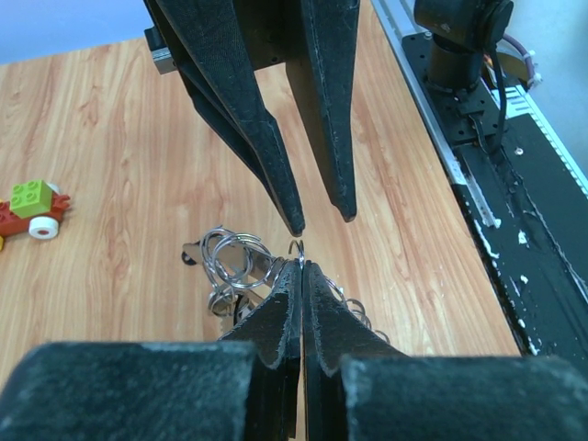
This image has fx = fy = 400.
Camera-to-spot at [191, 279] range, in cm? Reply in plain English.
The depth is 40.6 centimeters.

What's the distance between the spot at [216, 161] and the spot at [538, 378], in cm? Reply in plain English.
They're about 47.3 centimeters apart.

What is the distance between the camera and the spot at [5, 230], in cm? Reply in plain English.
It's roughly 44.8 centimeters from the lens.

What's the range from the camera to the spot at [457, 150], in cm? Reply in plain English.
I'd say 44.8 centimeters.

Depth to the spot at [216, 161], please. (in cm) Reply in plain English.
I'd estimate 48.3 centimeters.

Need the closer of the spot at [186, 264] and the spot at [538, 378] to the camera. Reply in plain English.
The closer one is the spot at [538, 378].

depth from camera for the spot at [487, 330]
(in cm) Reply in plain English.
Estimated at 34.2 centimeters.

